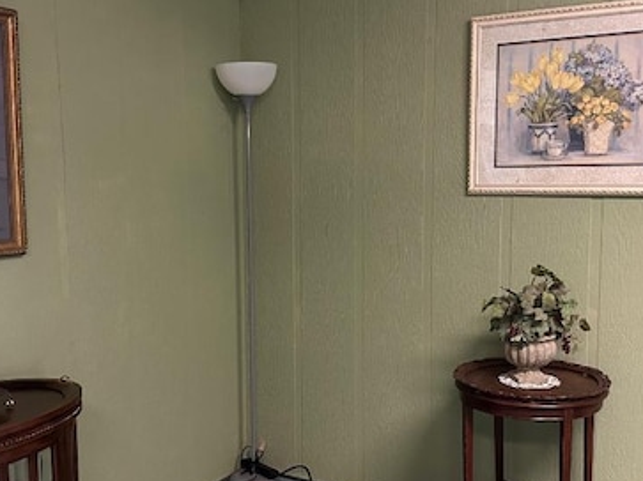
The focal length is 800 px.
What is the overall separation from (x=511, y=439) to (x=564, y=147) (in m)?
1.10

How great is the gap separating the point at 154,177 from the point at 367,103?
0.89m

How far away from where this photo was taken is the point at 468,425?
8.92ft

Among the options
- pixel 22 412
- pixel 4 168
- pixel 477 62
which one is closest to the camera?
pixel 22 412

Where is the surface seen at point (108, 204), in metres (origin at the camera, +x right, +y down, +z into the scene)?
(-0.77, -0.13, 2.89)

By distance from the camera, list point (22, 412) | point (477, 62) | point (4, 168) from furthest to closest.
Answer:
1. point (477, 62)
2. point (4, 168)
3. point (22, 412)

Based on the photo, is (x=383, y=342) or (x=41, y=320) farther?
(x=383, y=342)

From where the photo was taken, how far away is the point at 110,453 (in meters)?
2.94

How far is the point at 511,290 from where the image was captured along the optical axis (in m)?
2.95

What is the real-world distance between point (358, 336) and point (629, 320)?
1076 millimetres

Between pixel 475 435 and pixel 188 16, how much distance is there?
2003mm

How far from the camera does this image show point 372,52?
321cm

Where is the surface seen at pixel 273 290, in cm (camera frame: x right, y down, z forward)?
(-21, 22, 353)

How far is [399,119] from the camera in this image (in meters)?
3.18

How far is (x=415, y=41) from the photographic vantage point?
3120mm

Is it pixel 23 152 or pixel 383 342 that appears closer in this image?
pixel 23 152

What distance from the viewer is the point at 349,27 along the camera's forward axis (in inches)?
128

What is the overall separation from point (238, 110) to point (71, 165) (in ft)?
3.16

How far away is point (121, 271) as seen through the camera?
117 inches

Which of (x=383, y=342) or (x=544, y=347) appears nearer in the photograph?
(x=544, y=347)

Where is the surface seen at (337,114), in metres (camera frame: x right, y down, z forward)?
(0.07, -0.52, 3.31)

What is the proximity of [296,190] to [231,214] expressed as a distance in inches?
12.6

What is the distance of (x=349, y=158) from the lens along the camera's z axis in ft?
10.8
